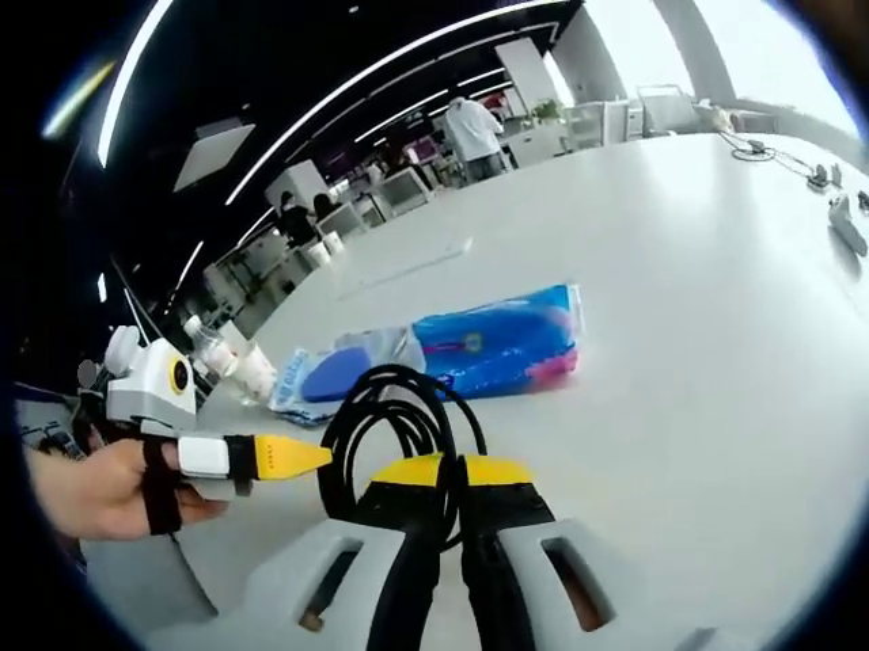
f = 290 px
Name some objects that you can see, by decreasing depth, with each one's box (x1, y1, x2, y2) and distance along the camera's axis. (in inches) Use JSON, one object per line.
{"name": "computer monitor", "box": [373, 168, 430, 214], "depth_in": 95.7}
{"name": "green potted plant", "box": [532, 99, 561, 122], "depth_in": 94.7}
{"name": "white cabinet", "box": [505, 123, 568, 168], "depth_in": 94.5}
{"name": "white paper cup", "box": [323, 232, 345, 255], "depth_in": 42.0}
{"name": "white paper cup", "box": [307, 241, 331, 267], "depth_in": 39.3}
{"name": "white paper cup", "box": [232, 342, 277, 404], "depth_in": 12.5}
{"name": "blue plastic package", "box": [411, 285, 581, 399], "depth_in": 8.4}

